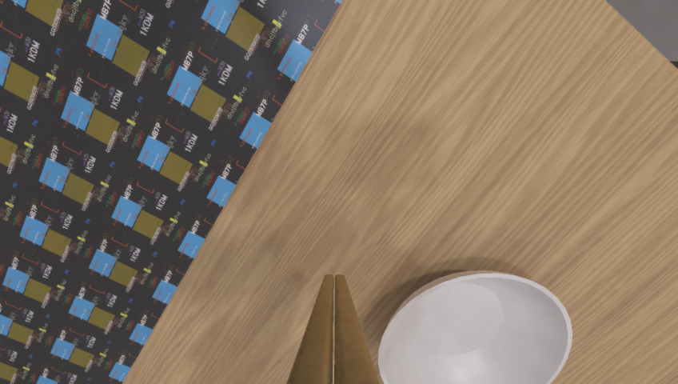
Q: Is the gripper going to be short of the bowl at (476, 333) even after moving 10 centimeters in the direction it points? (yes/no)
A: No
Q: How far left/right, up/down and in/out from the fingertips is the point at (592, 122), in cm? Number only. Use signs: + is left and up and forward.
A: [-16.5, 6.0, 8.7]
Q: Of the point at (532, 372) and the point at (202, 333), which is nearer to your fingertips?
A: point at (202, 333)
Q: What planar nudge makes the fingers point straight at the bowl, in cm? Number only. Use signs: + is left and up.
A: [-11.4, -10.7]
